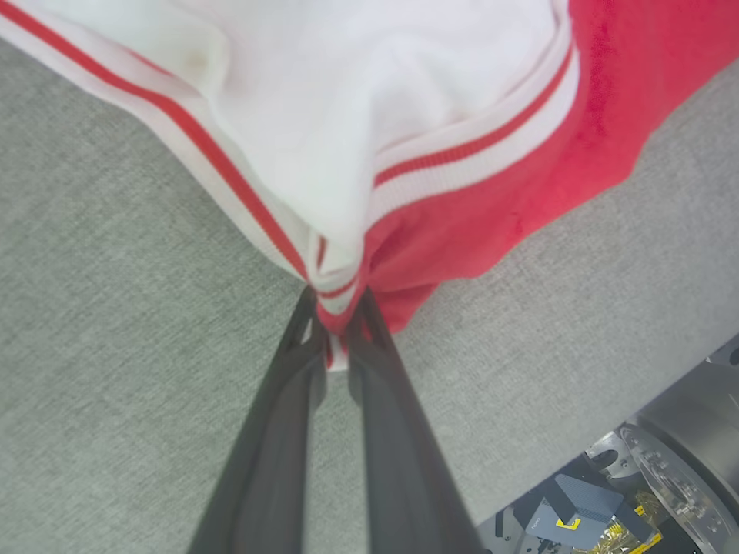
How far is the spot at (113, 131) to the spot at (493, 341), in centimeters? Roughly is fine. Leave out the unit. 13
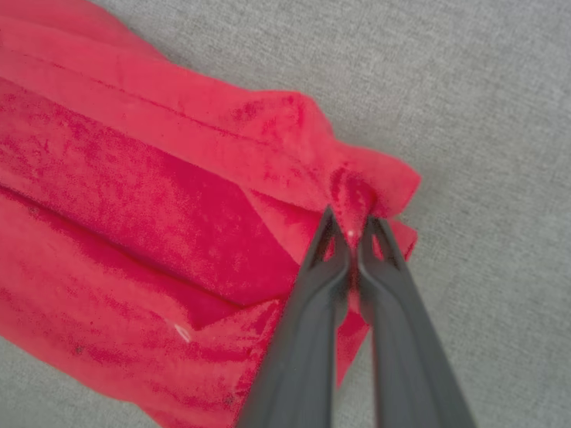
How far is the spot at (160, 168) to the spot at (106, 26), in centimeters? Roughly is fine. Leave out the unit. 7
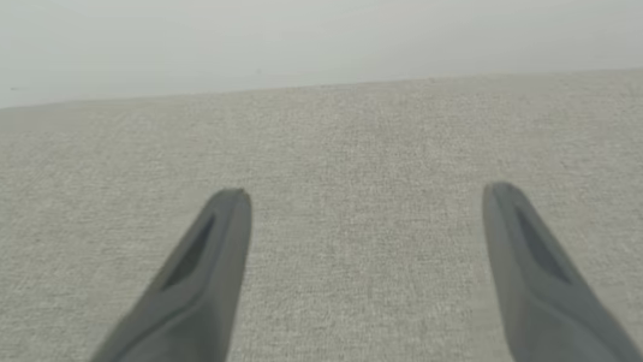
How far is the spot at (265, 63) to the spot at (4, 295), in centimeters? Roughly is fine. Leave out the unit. 41
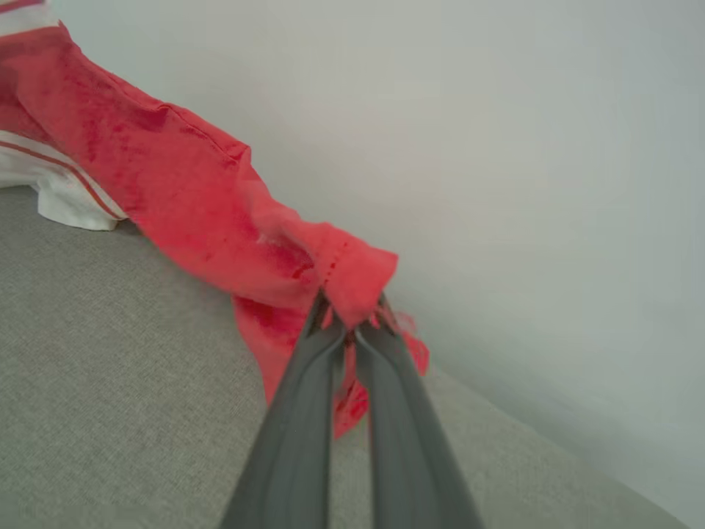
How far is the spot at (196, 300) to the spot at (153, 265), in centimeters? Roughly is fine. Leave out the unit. 5
